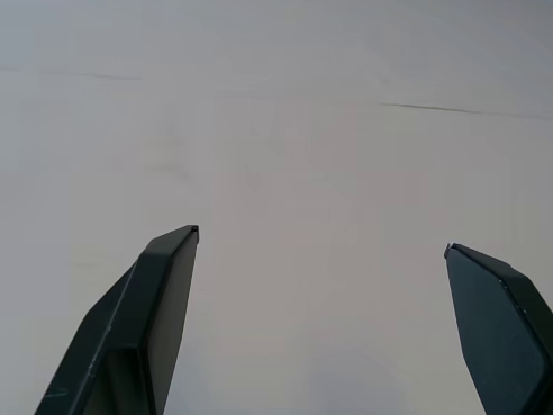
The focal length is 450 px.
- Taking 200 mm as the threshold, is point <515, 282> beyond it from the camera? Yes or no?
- No.
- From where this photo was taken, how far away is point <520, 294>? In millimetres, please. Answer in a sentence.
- The range from the camera to point <520, 294> is 92 mm.
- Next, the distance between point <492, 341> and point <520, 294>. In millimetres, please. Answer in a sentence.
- The straight-line distance between point <492, 341> and point <520, 294> is 13 mm.
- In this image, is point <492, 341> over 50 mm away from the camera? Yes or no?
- Yes.
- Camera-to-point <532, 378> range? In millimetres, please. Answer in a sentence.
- The distance between the camera and point <532, 378> comes out to 81 mm.
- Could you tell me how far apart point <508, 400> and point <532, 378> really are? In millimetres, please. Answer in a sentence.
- The distance separating point <508, 400> and point <532, 378> is roughly 10 mm.
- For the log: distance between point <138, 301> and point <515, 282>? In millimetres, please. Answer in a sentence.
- A straight line from point <138, 301> to point <515, 282> would be 79 mm long.
